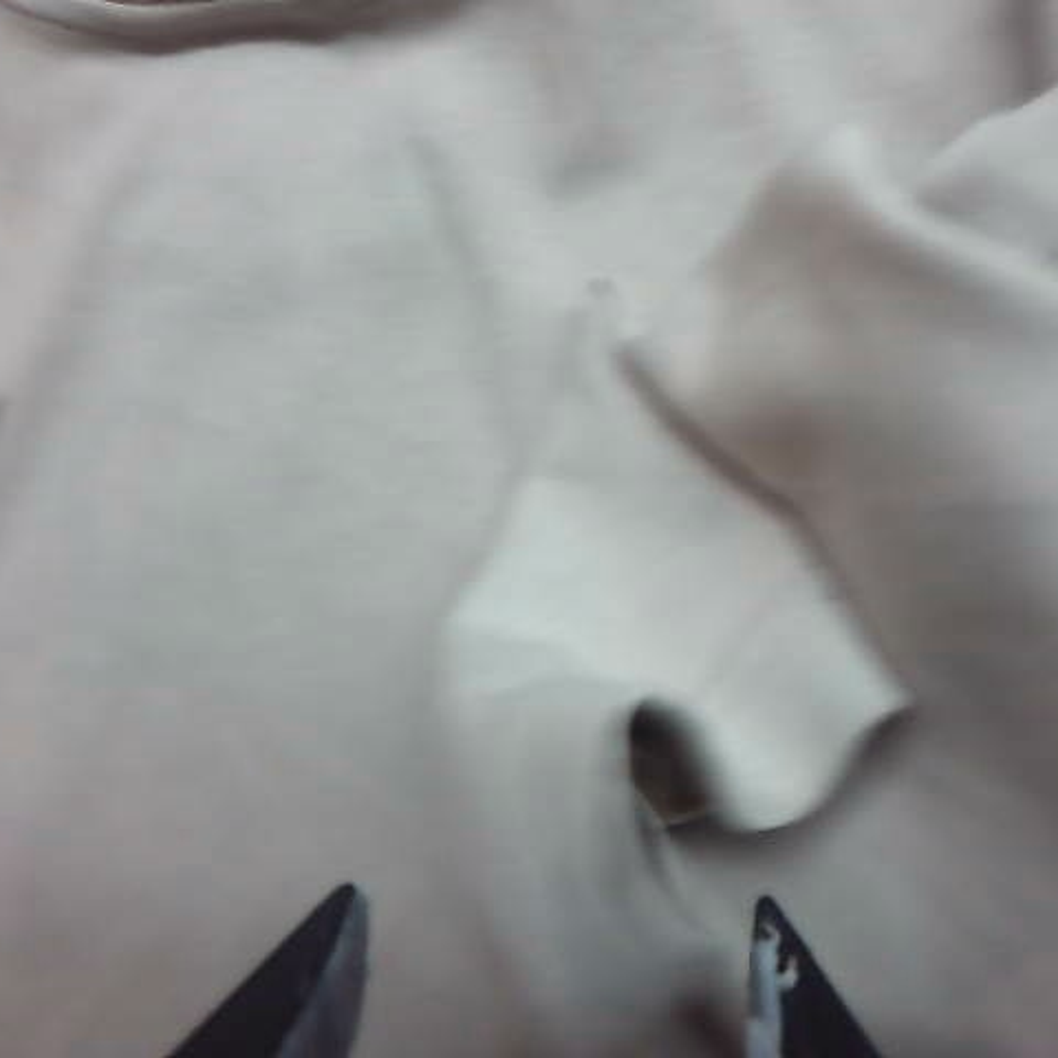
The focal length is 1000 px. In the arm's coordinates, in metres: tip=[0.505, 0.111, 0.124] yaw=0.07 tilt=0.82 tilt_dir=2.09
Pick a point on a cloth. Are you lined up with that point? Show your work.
Cloth: at (455, 578)
Spot straight below the gripper: (784, 830)
Gap right in the picture ≈ -0.063 m
Gap up in the picture ≈ 0.042 m
Picture right, in the arm's axes = (cos(yaw), sin(yaw)) = (cos(0.07), sin(0.07)) = (0.998, 0.070)
Picture up, in the arm's axes = (-sin(yaw), cos(yaw)) = (-0.070, 0.998)
Move = gap right × picture right + gap up × picture up = -0.063 × (0.998, 0.070) + 0.042 × (-0.070, 0.998) = (-0.066, 0.038) m
Target = tip + move = (0.505, 0.111) + (-0.066, 0.038) = (0.439, 0.149) m
Distance to move = √((-0.066)² + 0.038²) = 0.076 m
Lined up (within 0.02 m)? 0.076 ≥ 0.02, so no
